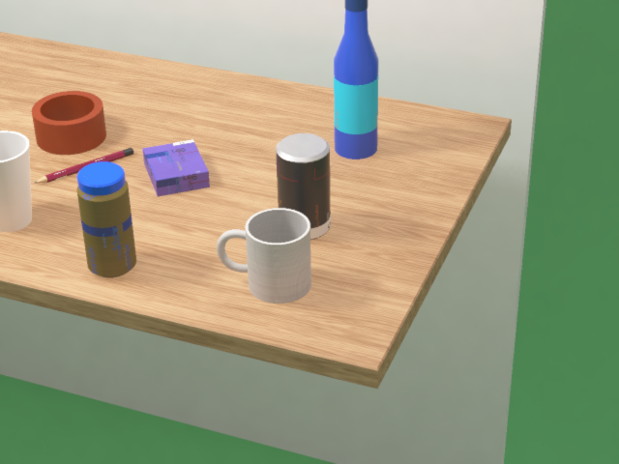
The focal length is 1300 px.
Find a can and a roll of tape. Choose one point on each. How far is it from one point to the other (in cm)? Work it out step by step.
Can: at (305, 179), depth ≈ 157.3 cm
Roll of tape: at (60, 126), depth ≈ 178.6 cm
Gap in the image plane ≈ 34.7 cm
Depth gap = 178.6 − 157.3 = 21.3 cm
Straight-line distance = √(gap in the image plane² + depth gap²) = √(34.7² + 21.3²) = 40.7 cm
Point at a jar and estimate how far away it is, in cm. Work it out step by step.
Pixel: (106, 219)
Opposite edges: (98, 163), (115, 277)
Apparent size = √((115 − 98)² + (277 − 163)²) = 115 px
Physical size ≈ 14.0 cm
Distance from the camera = focal length × physical size / apparent size = 1300 × 14.0 / 115 = 158.3 cm
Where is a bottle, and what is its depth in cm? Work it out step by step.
Pixel: (356, 86)
Opposite edges: (334, 79), (377, 79)
Apparent size = 377 − 334 = 43 px
Physical size ≈ 5.8 cm
Distance from the camera = focal length × physical size / apparent size = 1300 × 5.8 / 43 = 175.3 cm
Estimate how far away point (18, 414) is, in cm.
270.1
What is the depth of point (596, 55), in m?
3.994
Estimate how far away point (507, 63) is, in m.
1.951
